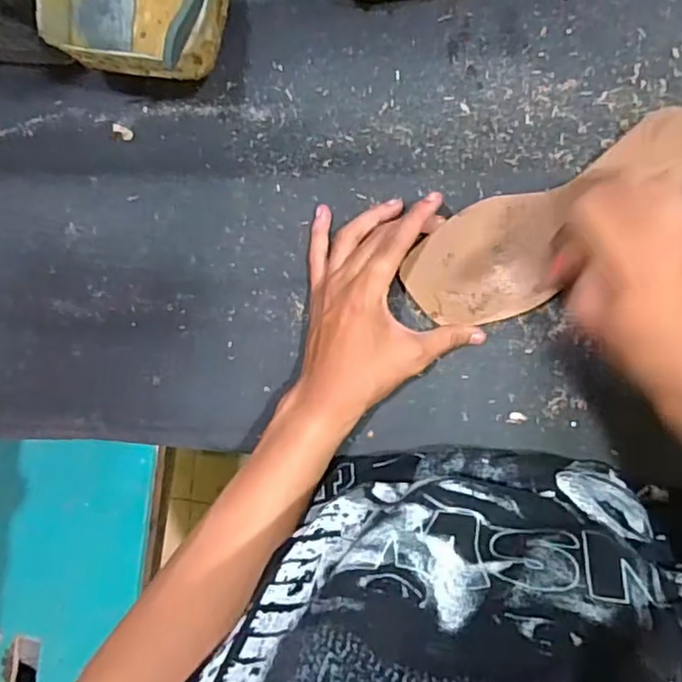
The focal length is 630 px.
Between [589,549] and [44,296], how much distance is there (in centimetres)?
45.2

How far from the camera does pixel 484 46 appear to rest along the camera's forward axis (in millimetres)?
477

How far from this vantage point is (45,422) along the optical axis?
1.758 feet

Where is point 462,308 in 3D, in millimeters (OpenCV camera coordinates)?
(91, -25, 462)

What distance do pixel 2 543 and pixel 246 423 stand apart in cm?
54.5

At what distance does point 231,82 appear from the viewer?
0.52 metres

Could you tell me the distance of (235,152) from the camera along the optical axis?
0.51m

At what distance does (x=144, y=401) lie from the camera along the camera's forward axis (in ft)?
1.72

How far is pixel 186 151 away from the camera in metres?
0.52

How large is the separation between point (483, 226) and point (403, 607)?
0.27 metres

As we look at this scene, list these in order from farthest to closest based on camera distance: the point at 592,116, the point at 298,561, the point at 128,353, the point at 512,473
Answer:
the point at 128,353, the point at 592,116, the point at 512,473, the point at 298,561

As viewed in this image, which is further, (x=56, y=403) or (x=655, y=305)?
(x=56, y=403)

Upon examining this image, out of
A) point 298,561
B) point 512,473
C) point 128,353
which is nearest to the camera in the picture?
point 298,561

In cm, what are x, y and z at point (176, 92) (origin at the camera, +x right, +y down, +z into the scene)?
(-14.1, -21.5, 53.1)

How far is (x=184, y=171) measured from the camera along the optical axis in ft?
1.69

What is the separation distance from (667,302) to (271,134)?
33.2cm

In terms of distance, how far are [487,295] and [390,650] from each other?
0.26 meters

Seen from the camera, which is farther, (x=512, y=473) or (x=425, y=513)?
(x=512, y=473)

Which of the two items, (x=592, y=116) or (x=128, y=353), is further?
(x=128, y=353)

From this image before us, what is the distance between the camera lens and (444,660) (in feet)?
0.88

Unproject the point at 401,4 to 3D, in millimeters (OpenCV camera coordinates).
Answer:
(47, -262, 469)

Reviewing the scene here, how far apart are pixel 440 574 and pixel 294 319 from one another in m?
0.24

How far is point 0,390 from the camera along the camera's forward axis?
0.54 metres
